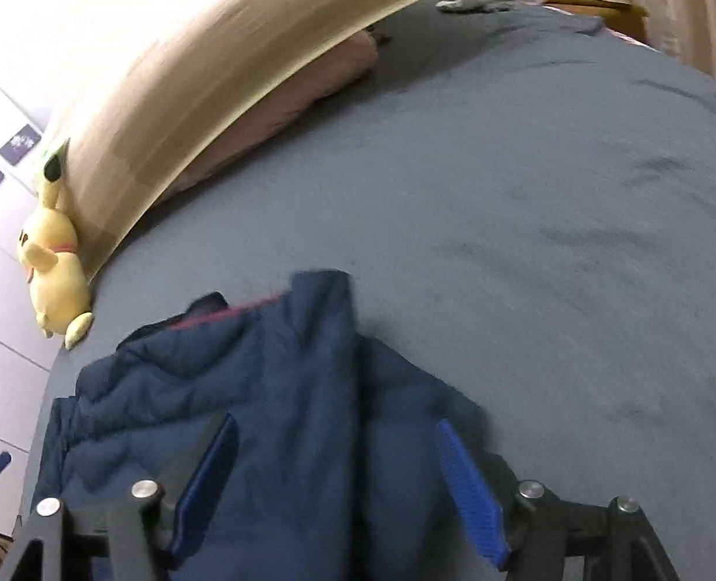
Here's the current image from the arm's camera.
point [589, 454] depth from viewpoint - 13.5 centimetres
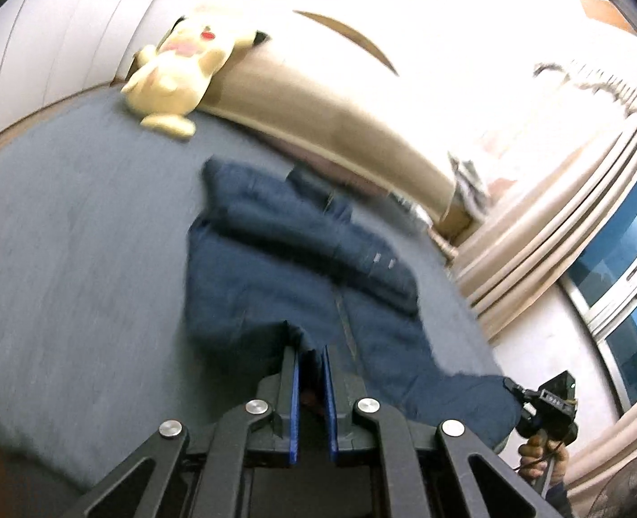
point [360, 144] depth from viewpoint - 70.0 centimetres
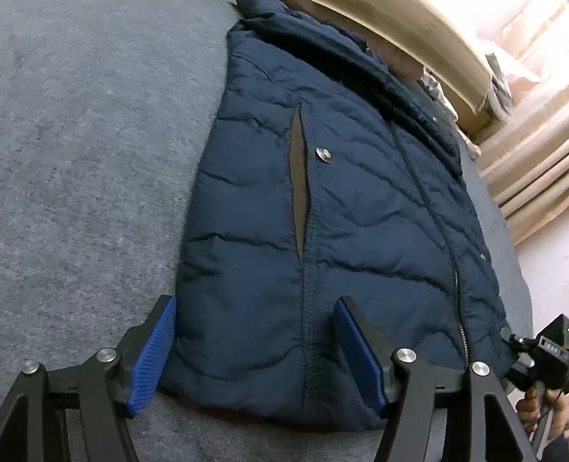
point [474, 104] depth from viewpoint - 68.6 centimetres
